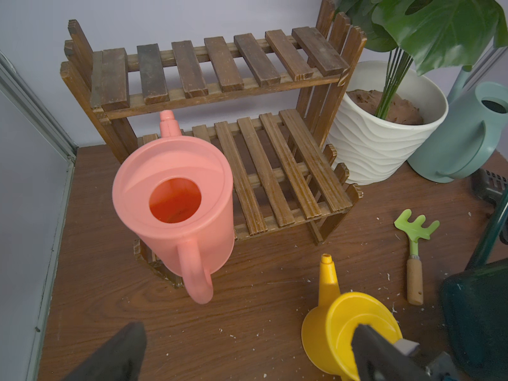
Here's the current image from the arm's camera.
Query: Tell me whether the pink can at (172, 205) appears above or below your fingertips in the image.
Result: Above.
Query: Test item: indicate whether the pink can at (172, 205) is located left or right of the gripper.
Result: Left.
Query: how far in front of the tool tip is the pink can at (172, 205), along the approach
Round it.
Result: 10 cm.
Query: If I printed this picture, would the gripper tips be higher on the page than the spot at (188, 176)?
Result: No.
